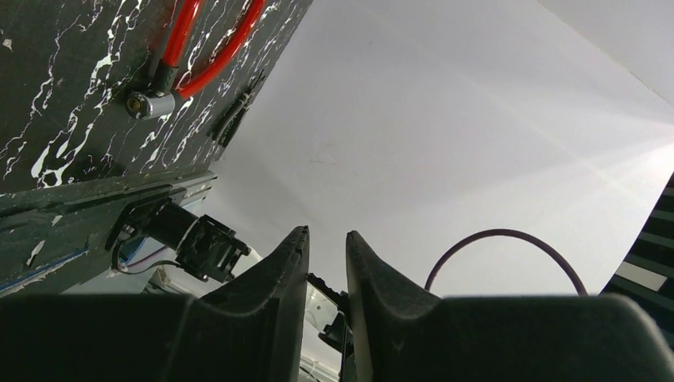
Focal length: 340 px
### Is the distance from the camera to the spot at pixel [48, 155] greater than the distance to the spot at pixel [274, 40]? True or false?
False.

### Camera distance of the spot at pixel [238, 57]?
493mm.

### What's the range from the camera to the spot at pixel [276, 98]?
781mm.

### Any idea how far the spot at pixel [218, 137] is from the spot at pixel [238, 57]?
164mm.

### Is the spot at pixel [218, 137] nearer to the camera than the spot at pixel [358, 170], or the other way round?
The spot at pixel [218, 137].

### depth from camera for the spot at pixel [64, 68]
211mm.

